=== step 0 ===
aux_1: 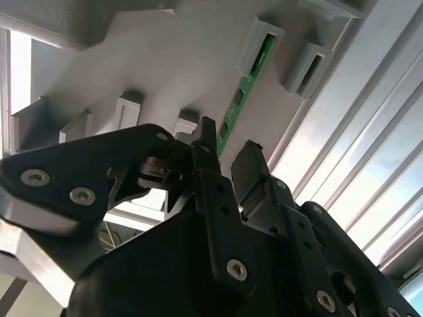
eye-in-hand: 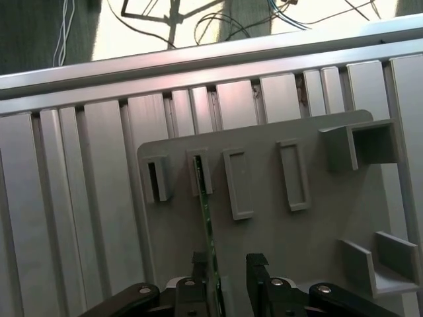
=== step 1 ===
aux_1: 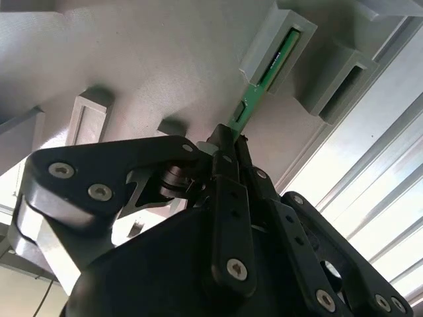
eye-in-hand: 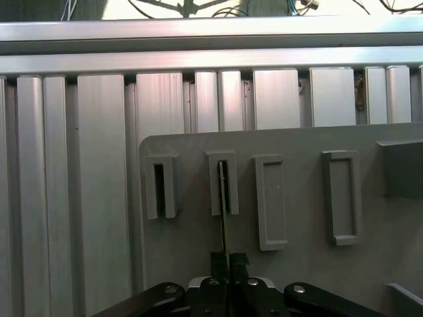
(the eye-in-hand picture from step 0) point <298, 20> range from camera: 107.3 cm
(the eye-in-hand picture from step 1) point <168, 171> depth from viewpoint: 14.9 cm
